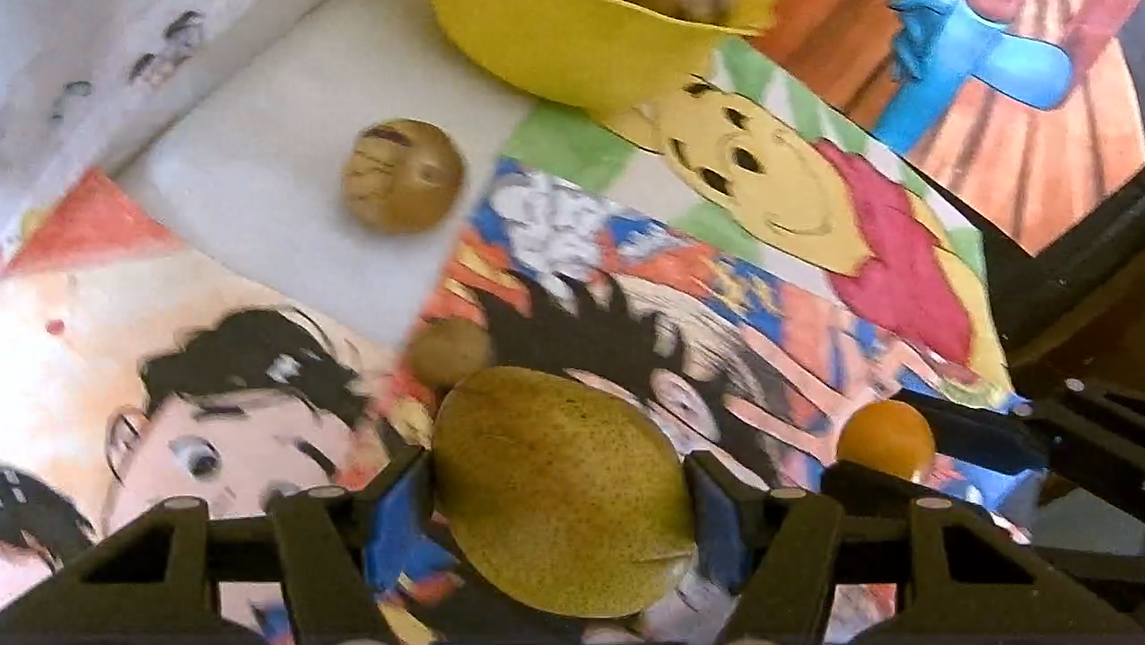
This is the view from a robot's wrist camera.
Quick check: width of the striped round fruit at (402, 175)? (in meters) A gripper closing on the striped round fruit at (402, 175) needs an opening of about 0.049 meters.
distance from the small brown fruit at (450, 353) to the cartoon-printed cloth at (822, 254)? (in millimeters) The direct distance between the small brown fruit at (450, 353) and the cartoon-printed cloth at (822, 254) works out to 249 millimeters.
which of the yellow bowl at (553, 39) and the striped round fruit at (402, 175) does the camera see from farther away Out of the yellow bowl at (553, 39) and the striped round fruit at (402, 175), the one further from the camera is the yellow bowl.
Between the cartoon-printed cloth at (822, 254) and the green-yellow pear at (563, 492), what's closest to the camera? Between the green-yellow pear at (563, 492) and the cartoon-printed cloth at (822, 254), the nearer to the camera turns out to be the green-yellow pear.
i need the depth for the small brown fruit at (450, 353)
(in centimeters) The small brown fruit at (450, 353) lies at roughly 22.7 centimeters from the camera.
